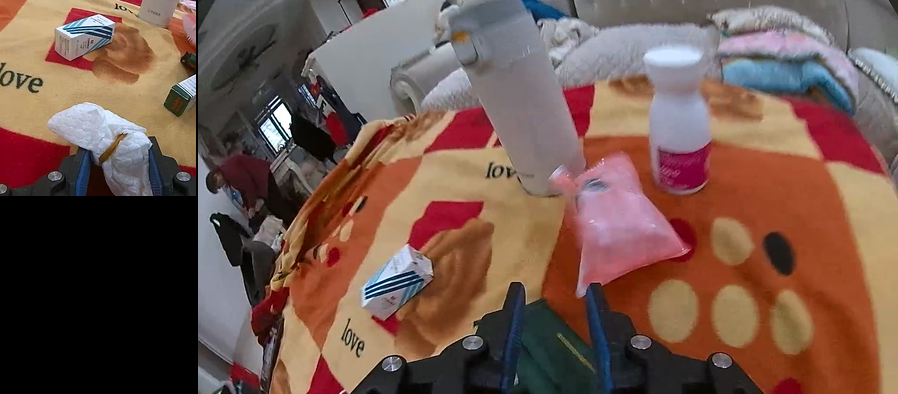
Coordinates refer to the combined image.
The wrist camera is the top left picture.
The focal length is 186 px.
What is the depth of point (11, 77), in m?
0.155
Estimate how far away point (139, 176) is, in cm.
10.0
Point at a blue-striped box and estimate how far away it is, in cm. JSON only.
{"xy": [85, 36], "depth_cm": 18.7}
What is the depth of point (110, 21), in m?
0.215
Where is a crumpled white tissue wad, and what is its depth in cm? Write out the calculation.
Pixel: (109, 142)
Edge pixels: (97, 165), (137, 125)
Size in the image = √((137 - 97)² + (165 - 125)²) = 57 px
Actual size ≈ 3.5 cm
Distance = focal length × actual size / size in the image = 186 × 3.5 / 57 = 11.4 cm
